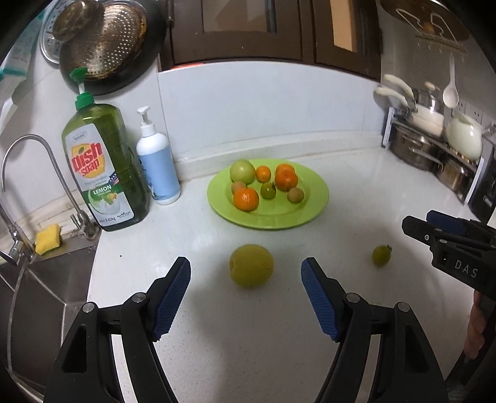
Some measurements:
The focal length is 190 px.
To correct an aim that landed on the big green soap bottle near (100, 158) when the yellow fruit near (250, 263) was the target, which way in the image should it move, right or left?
right
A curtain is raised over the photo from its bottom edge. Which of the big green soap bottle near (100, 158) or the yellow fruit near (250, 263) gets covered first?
the yellow fruit
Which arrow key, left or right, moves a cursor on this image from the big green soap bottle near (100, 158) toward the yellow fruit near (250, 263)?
right
